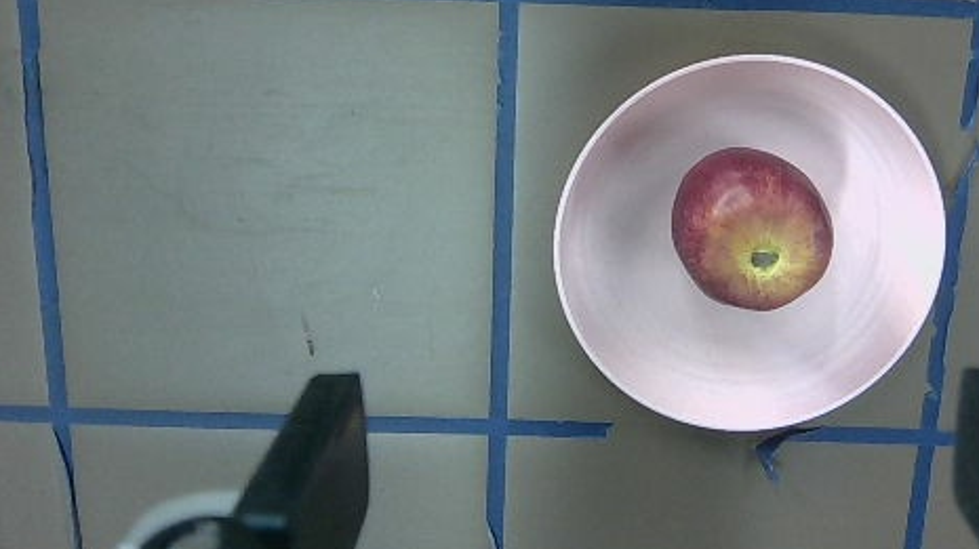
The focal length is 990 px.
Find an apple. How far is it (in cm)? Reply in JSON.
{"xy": [750, 217], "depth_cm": 43.6}
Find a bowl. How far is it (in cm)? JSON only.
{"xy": [712, 364], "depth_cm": 52.1}
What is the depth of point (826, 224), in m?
0.443
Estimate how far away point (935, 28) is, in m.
0.493
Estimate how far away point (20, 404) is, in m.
0.529
